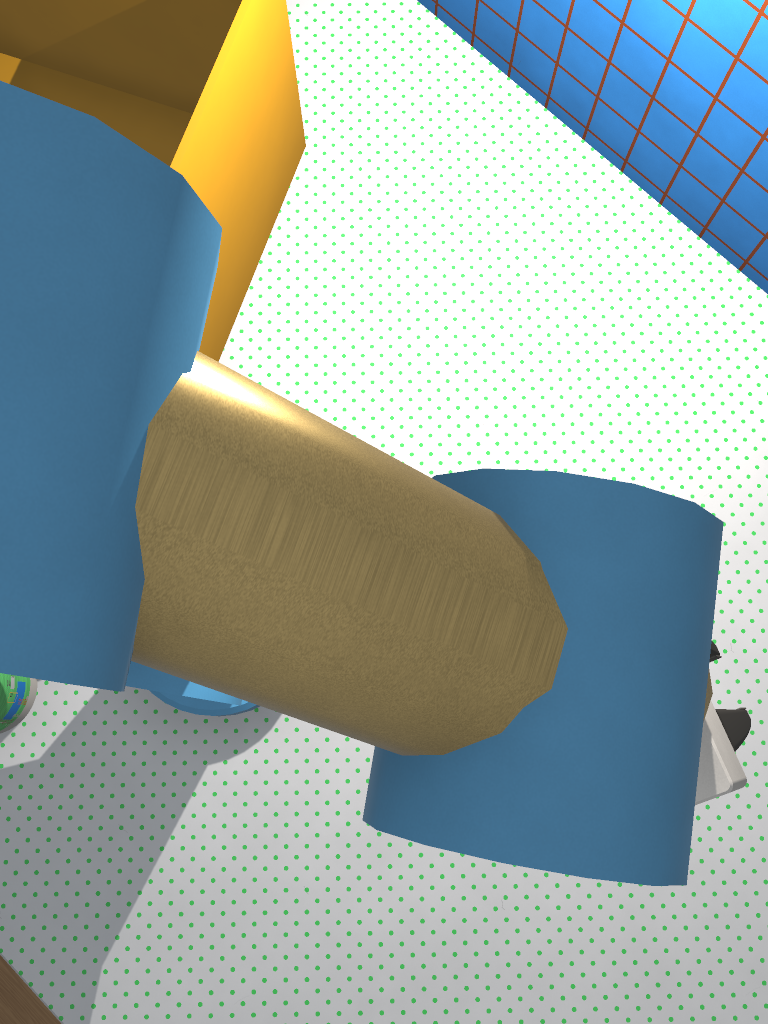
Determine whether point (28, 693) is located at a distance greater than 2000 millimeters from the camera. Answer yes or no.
no
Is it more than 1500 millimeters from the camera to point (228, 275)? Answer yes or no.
no
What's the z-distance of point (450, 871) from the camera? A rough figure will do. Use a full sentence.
Point (450, 871) is at a depth of 702 millimeters.
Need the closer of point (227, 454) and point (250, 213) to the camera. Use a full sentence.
Comparing point (227, 454) with point (250, 213), the nearer to the camera is point (227, 454).
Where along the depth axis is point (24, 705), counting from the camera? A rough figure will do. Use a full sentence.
Relative to the camera, point (24, 705) sits at a depth of 709 millimeters.
